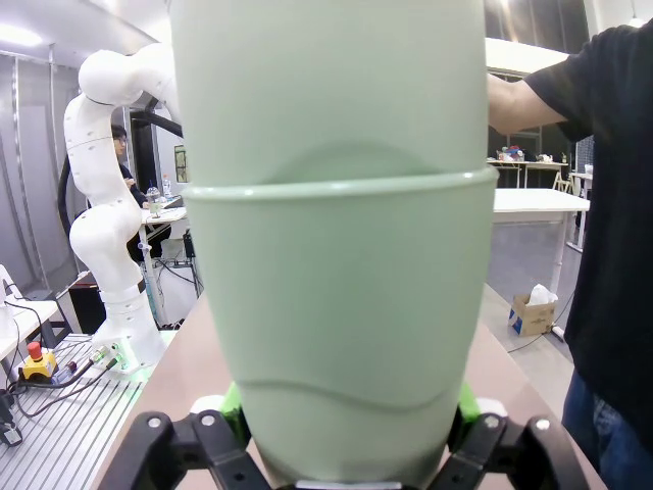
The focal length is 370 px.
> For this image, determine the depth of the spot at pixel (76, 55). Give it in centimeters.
I'd say 295.9 cm.
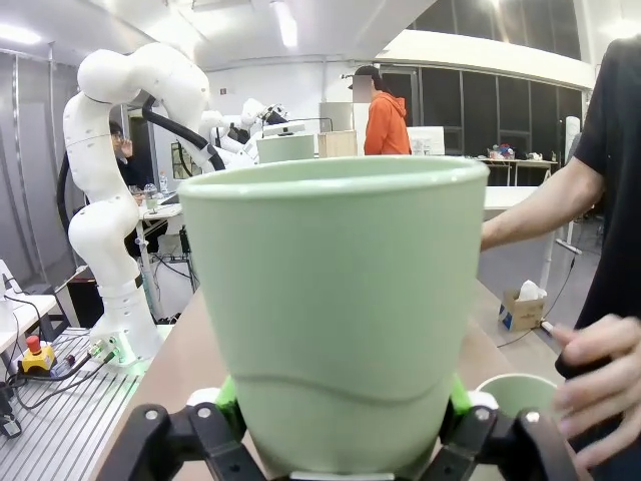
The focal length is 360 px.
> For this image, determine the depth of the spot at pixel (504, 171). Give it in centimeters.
I'd say 560.6 cm.
